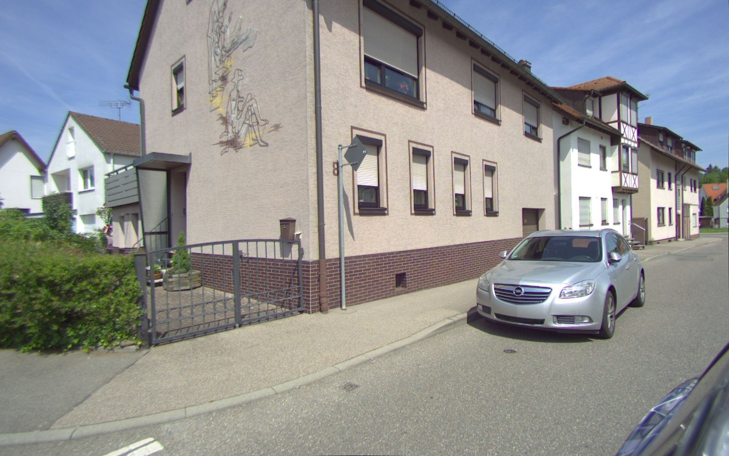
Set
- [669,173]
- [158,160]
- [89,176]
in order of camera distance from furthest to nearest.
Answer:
[669,173] → [89,176] → [158,160]

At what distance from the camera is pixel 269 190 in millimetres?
7049

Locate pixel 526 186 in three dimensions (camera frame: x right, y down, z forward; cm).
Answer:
(588, -126, 1325)

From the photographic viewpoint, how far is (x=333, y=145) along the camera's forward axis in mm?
6633

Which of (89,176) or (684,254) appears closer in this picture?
(684,254)

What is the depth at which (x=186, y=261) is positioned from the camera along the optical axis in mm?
8668

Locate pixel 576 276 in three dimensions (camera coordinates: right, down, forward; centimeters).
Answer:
(296, 69, 515)

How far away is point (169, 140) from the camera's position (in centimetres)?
1042

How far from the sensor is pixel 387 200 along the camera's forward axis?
765 centimetres

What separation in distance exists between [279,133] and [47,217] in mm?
15098

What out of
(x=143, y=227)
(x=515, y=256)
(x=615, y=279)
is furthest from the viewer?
(x=143, y=227)

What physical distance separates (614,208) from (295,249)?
21.6m

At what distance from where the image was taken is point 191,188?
9.48 m

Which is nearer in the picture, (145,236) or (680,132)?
(145,236)

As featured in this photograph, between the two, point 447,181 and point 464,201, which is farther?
point 464,201

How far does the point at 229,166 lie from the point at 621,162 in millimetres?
21998

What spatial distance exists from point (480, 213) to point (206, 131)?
741cm

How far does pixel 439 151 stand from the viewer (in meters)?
9.14

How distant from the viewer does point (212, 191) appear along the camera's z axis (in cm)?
862

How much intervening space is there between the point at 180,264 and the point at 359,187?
449cm

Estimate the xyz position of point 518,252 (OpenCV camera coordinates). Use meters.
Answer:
(2.88, 0.49, 6.80)

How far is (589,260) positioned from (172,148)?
10033 millimetres

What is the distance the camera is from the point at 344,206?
6.82 metres
